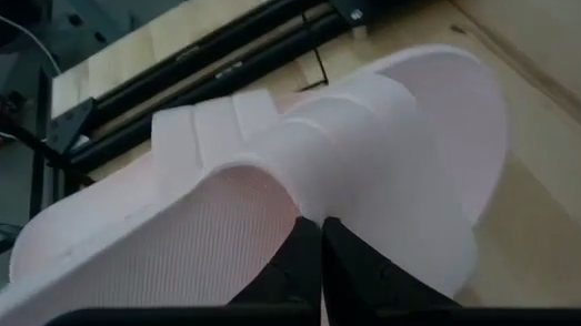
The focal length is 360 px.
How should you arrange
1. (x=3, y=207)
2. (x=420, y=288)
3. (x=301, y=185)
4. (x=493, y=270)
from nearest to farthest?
(x=420, y=288) → (x=301, y=185) → (x=493, y=270) → (x=3, y=207)

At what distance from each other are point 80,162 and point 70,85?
0.159 metres

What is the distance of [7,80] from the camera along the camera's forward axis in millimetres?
2202

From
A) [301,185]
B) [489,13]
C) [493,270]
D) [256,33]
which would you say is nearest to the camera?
[301,185]

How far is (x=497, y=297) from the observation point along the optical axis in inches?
7.65

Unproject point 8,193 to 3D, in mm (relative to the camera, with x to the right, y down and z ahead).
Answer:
(-1471, 159, 1834)

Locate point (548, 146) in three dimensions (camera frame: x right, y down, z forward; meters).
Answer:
(0.162, -0.010, 0.226)

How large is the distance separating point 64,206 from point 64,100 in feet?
0.827

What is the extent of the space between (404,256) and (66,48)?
2.258 m

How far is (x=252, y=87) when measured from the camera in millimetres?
336

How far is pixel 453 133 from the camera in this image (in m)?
0.168

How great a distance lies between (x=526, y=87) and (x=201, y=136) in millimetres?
223

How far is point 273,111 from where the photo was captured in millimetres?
197

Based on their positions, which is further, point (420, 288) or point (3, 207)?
point (3, 207)

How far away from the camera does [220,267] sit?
5.73 inches

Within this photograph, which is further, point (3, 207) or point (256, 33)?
point (3, 207)

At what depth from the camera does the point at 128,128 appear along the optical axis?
13.27 inches

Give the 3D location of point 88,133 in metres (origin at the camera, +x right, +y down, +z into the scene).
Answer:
(-0.207, -0.030, 0.365)

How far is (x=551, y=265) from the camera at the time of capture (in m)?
0.194

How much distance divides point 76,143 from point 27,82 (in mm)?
2222

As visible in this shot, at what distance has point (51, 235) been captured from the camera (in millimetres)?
221

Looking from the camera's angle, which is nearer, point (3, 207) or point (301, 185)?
point (301, 185)

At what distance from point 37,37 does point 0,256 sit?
1.099m
